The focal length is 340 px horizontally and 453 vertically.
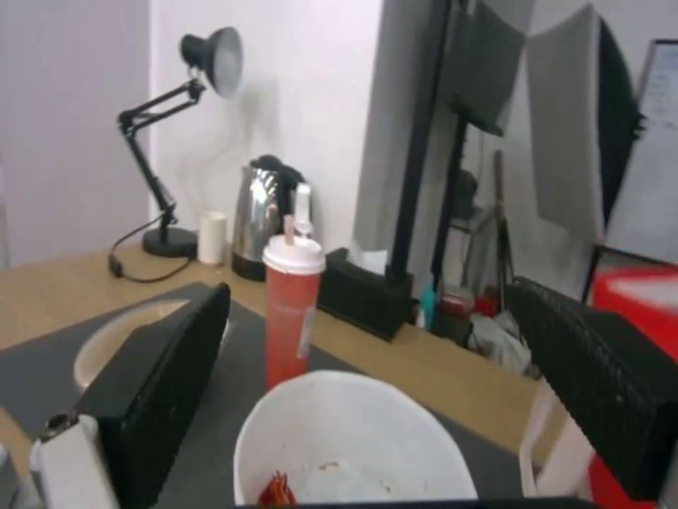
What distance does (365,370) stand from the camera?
25.60 inches

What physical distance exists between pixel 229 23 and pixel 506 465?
1.047m

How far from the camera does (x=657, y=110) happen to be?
2014 millimetres

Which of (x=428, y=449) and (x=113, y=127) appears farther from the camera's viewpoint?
(x=113, y=127)

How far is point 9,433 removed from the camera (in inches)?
15.93

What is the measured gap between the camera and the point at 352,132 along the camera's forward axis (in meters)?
0.846

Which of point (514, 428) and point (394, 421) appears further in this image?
point (514, 428)

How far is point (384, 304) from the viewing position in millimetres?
752

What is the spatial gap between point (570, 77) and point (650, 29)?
4.759 ft

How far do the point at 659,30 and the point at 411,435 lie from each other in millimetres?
2880

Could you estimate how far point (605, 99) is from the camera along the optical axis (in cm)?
130.1

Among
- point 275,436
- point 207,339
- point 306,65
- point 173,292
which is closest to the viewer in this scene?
point 207,339

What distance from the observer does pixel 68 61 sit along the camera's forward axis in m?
1.005

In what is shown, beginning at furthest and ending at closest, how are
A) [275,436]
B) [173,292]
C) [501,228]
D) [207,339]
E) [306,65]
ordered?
[501,228], [306,65], [173,292], [275,436], [207,339]

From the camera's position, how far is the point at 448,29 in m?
0.854

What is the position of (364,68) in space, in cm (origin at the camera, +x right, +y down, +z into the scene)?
(5.6, -33.4, 80.3)

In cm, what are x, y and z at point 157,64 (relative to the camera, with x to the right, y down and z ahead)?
(-62.3, -49.0, 114.9)

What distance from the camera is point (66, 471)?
0.200 feet

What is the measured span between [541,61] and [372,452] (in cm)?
164.1

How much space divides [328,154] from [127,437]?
85.1cm

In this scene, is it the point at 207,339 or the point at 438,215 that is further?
the point at 438,215

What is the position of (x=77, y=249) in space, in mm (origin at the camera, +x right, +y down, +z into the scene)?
(-898, -20, 1153)

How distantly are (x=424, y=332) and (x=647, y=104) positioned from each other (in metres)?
2.193
